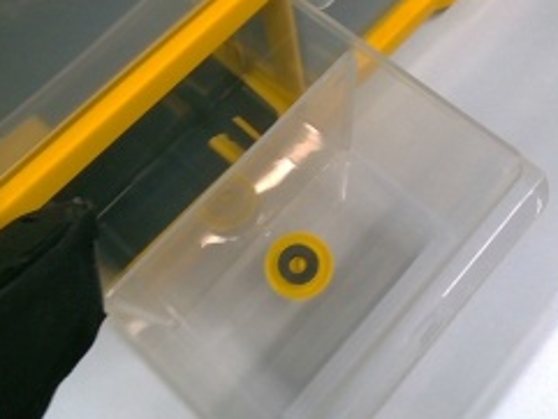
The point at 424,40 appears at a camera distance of eleven inches.
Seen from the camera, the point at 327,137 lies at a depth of eight inches.
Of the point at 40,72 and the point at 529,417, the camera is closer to the point at 40,72.
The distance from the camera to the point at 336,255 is ten inches.
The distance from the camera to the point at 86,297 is three inches.
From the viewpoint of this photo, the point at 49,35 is five inches away.
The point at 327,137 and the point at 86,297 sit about six inches from each other.
